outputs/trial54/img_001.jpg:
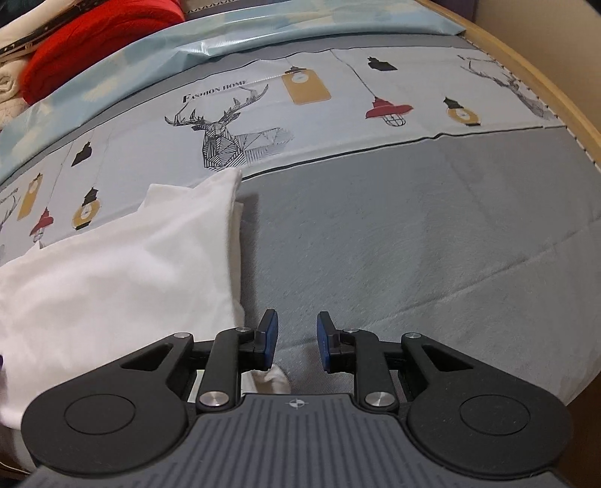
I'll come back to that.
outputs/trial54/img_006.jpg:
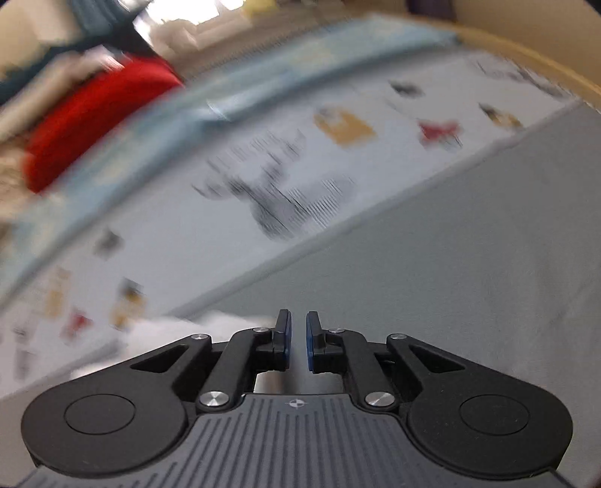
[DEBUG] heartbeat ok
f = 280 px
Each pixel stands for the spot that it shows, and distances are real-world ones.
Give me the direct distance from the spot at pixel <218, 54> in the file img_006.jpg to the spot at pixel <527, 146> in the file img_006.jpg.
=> They're about 47.0 in apart.
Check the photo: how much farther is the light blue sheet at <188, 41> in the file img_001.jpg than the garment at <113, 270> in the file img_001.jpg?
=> It's 12.2 in deeper.
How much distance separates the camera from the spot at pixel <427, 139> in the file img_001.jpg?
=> Maybe 13.2 in.
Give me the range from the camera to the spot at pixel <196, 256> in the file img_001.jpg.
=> That's 8.4 in.
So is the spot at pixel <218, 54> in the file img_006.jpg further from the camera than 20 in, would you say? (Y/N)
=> Y.
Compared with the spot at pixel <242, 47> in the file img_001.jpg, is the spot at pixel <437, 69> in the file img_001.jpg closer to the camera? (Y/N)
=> Y.
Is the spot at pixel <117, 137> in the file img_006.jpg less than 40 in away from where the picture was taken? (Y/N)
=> Y.
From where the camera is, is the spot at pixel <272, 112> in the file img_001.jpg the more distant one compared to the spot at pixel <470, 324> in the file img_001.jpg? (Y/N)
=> Y.
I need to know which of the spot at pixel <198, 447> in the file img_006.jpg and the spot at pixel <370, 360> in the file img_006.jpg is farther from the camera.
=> The more distant is the spot at pixel <370, 360> in the file img_006.jpg.
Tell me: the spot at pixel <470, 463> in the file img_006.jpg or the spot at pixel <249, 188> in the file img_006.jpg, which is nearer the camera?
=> The spot at pixel <470, 463> in the file img_006.jpg is the nearer one.
